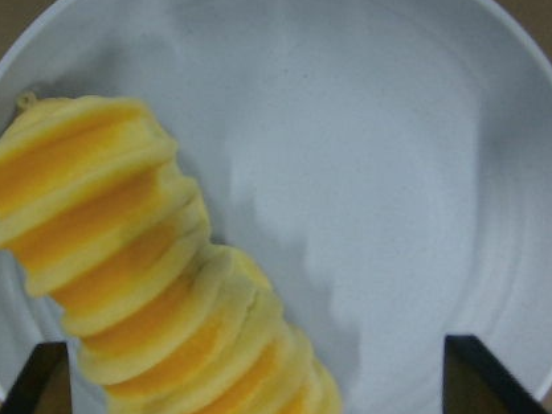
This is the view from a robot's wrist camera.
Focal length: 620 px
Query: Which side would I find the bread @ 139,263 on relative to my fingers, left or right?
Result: From what I can see, left.
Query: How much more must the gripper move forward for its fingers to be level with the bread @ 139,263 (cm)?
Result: Something like 1.3 cm.
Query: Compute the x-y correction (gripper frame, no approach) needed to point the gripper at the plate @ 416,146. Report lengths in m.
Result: It's 0.057 m to the right and 0.048 m up.
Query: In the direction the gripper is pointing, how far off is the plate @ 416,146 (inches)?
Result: The plate @ 416,146: 1.9 in.
